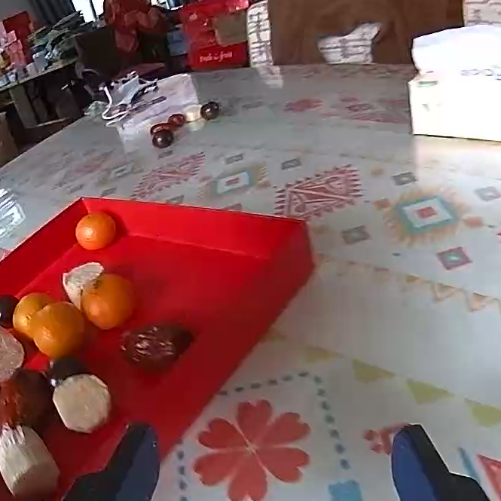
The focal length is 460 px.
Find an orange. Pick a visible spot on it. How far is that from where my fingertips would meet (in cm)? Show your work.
Where the fingertips would meet: pixel (276, 438), depth: about 12.9 cm
Orange: pixel (106, 302), depth: about 26.8 cm
Forward = object depth - fingertip depth = 26.8 - 12.9 = 13.9 cm
Right of the fingertips: about -10.2 cm
Down from the fingertips: about -4.1 cm
Total distance = sqrt(forward^2 + right^2 + down^2) = sqrt(13.9^2 + (-10.2)^2 + (-4.1)^2) = 17.7 cm
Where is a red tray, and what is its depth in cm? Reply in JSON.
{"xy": [215, 271], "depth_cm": 30.5}
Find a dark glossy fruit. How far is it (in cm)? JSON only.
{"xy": [1, 305], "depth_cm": 30.5}
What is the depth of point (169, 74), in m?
3.253
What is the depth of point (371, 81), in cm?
59.1
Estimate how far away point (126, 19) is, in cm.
293.6
